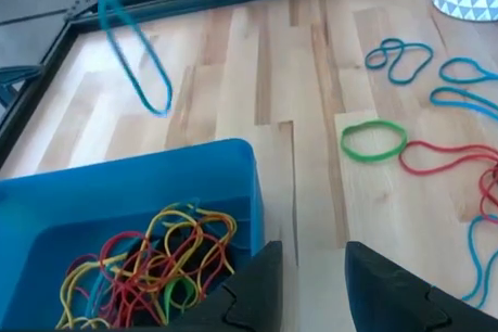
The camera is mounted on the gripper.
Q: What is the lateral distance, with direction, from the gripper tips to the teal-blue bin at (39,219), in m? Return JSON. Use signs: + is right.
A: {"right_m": -0.251}
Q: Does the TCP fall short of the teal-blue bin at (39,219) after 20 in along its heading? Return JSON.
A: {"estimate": false}
